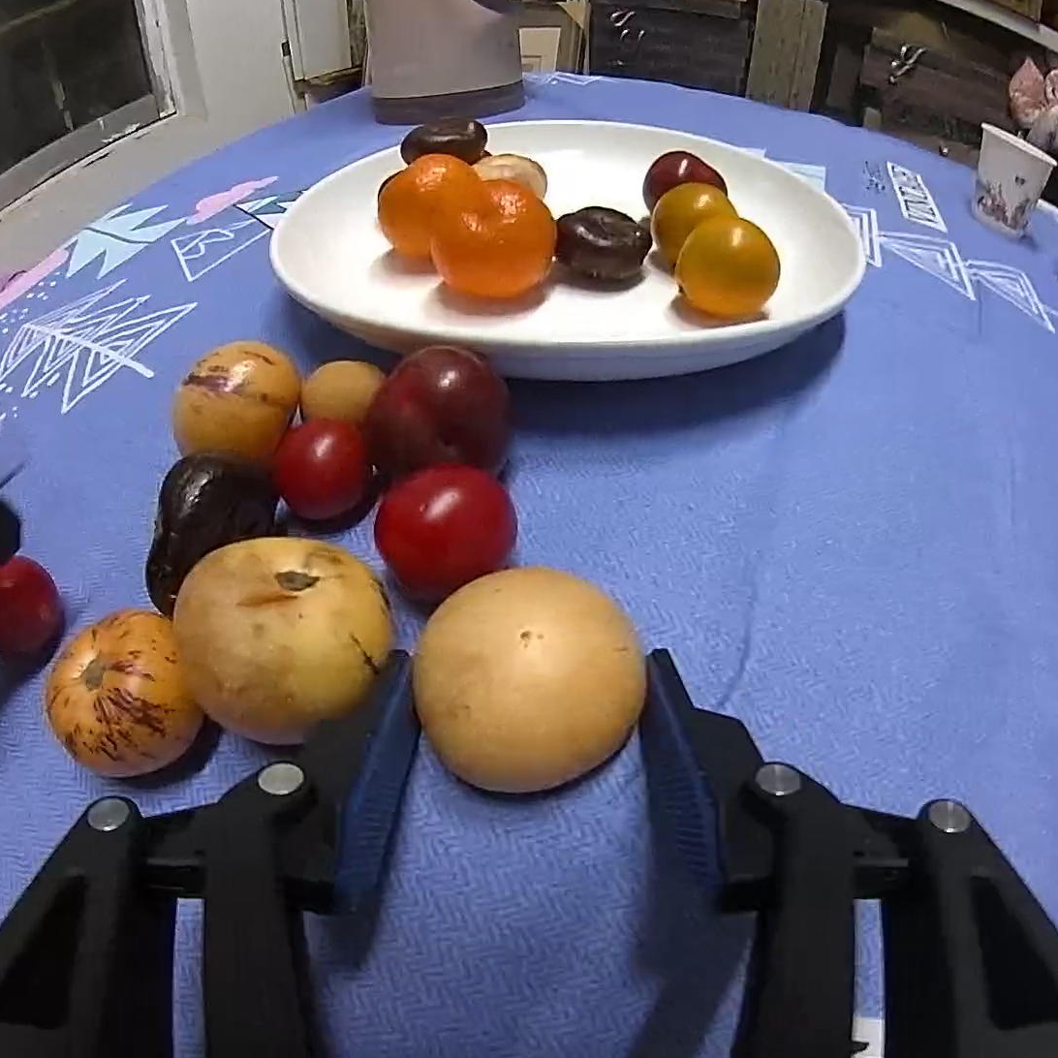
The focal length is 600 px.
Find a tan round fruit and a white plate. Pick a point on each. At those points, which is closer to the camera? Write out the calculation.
Tan round fruit: at (527, 667), depth ≈ 10.0 cm
White plate: at (333, 260), depth ≈ 24.2 cm
Comparison: 10.0 < 24.2
Closer to the camera: tan round fruit
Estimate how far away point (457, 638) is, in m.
0.106
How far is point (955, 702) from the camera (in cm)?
11.7
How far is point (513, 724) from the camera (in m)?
0.097
